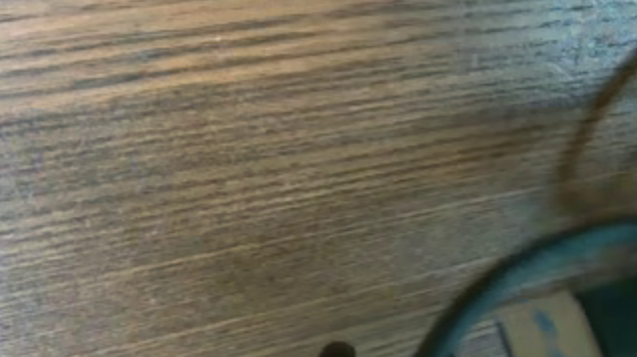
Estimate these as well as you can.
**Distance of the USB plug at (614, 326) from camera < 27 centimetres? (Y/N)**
Y

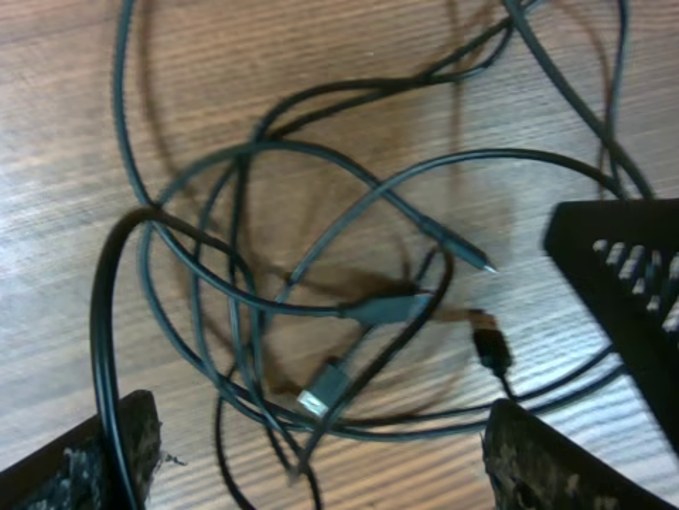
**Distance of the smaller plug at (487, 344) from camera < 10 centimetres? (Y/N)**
N

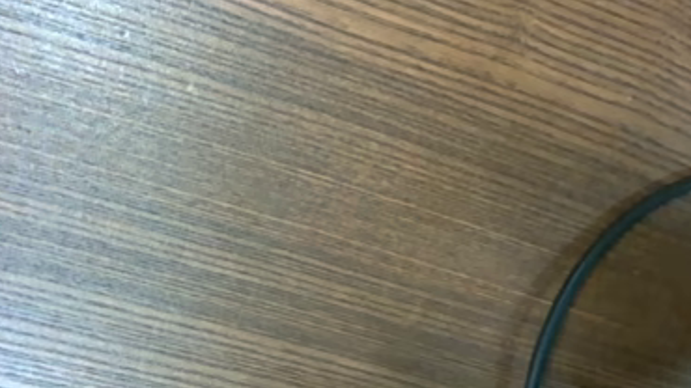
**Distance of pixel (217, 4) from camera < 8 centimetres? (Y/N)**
N

